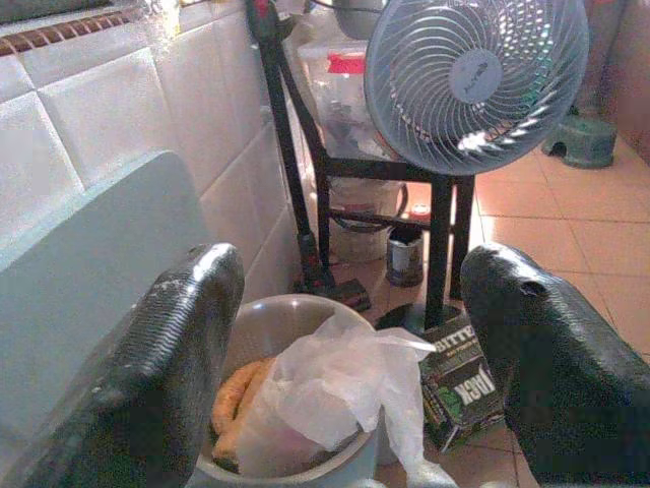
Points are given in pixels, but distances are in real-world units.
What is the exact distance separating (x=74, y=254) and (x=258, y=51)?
0.577 meters

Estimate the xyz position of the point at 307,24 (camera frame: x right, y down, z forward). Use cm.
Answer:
(-4.0, -44.8, 83.4)

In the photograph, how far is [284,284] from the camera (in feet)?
3.195

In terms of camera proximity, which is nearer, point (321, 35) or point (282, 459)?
point (282, 459)

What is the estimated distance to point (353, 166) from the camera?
927mm

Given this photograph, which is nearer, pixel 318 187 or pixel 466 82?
pixel 466 82

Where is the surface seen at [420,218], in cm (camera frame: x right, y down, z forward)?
(22.3, -6.5, 98.1)

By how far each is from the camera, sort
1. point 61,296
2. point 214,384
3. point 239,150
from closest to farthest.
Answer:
point 214,384 < point 61,296 < point 239,150

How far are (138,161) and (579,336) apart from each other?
0.530m

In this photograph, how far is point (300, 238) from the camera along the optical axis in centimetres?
99.3

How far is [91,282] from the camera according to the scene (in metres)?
0.426

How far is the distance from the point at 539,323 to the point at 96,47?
1.746 ft

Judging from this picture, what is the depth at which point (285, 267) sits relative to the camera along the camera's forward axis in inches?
38.43

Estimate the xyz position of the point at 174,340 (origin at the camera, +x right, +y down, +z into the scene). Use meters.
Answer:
(-0.023, 0.015, 0.064)

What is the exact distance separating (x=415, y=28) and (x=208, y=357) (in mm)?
477

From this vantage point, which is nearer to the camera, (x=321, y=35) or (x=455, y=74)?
(x=455, y=74)

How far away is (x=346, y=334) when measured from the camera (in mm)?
517

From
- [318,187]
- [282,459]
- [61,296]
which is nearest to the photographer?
[61,296]

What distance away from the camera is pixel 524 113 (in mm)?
484

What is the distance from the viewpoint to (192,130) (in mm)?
628

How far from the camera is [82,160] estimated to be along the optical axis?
0.442 meters

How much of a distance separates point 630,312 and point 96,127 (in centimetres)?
111.1

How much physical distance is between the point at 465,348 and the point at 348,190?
44.6 centimetres
